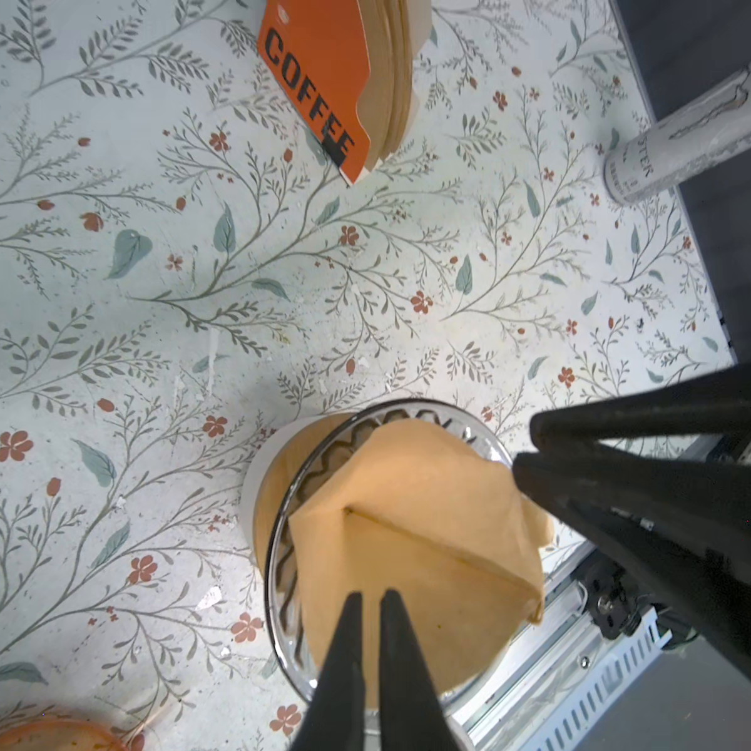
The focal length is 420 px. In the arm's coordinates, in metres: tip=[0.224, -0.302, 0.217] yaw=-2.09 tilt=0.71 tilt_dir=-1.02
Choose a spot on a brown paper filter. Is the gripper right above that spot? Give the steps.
Brown paper filter: pixel (418, 520)
Where the gripper would land: (310, 562)
Gap right in the image ≈ 0.058 m
Gap up in the image ≈ 0.004 m
Image right, in the arm's axes = (cos(yaw), sin(yaw)) = (cos(-2.09), sin(-2.09)) = (-0.496, -0.868)
Image up, in the arm's axes = (-sin(yaw), cos(yaw)) = (0.868, -0.496)
Move = gap right × image right + gap up × image up = 0.058 × (-0.496, -0.868) + 0.004 × (0.868, -0.496) = (-0.025, -0.052) m
Goal = tip + move = (0.224, -0.302) + (-0.025, -0.052) = (0.199, -0.354) m
Distance to move = √((-0.025)² + (-0.052)²) = 0.058 m
Lined up (within 0.02 m)? 0.058 ≥ 0.02, so no
